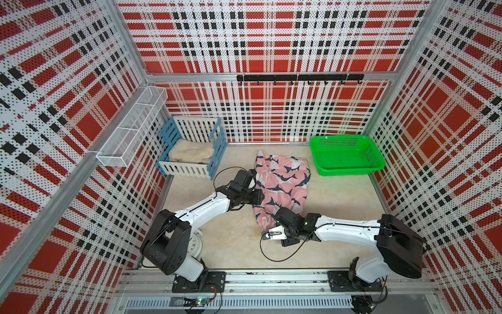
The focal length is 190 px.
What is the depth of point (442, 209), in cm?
71.4
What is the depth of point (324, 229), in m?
0.559
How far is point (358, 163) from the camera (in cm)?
113.3
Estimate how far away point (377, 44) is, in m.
0.826
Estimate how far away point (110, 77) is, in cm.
71.9
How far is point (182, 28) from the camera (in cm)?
77.4
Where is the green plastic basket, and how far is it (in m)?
(343, 155), 1.195 m
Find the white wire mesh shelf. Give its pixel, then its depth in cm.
(120, 147), 70.5 cm
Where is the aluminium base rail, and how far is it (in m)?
(225, 291), 0.739 m
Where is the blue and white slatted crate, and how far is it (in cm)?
(192, 145), 117.5 cm
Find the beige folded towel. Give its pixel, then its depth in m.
(182, 150), 1.140 m
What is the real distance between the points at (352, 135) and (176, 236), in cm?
113.9
